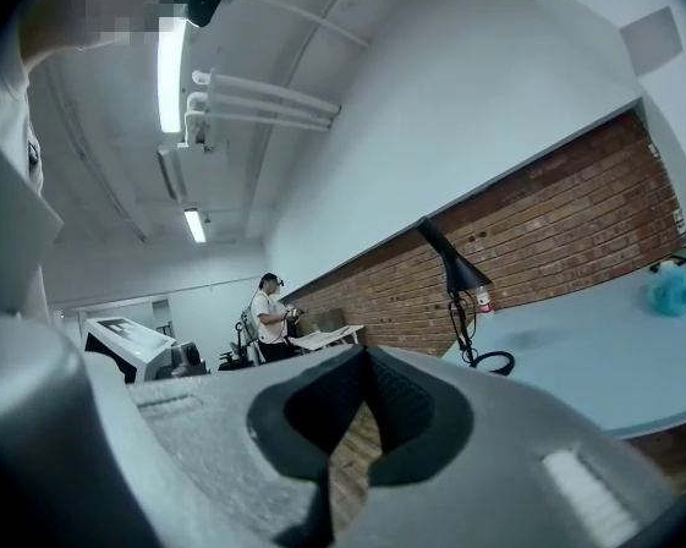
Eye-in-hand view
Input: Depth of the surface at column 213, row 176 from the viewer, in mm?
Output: 1747 mm
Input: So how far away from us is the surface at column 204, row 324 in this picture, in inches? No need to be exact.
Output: 141 in
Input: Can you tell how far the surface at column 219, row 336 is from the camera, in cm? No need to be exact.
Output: 368 cm
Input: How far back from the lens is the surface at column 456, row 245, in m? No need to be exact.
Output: 0.99 m
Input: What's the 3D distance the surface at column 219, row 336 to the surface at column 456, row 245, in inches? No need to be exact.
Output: 182 in
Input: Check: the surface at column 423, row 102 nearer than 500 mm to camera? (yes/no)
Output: No
